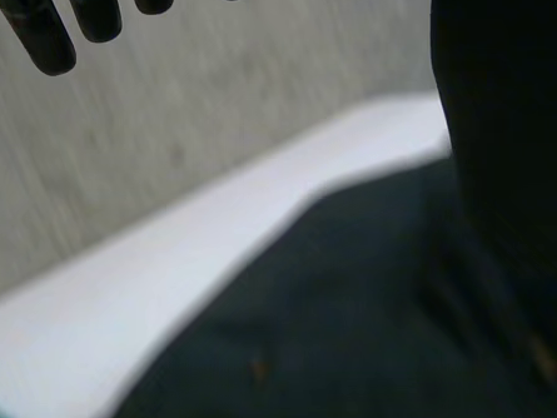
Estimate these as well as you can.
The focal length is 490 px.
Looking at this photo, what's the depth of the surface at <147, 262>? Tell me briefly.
About 58.5 cm.

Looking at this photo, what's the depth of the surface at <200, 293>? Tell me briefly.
About 46.7 cm.

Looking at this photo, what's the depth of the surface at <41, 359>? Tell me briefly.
About 44.6 cm.

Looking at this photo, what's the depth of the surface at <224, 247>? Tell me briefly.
About 54.9 cm.

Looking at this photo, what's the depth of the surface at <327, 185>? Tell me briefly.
About 62.6 cm.

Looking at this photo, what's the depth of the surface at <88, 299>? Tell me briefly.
About 54.0 cm.

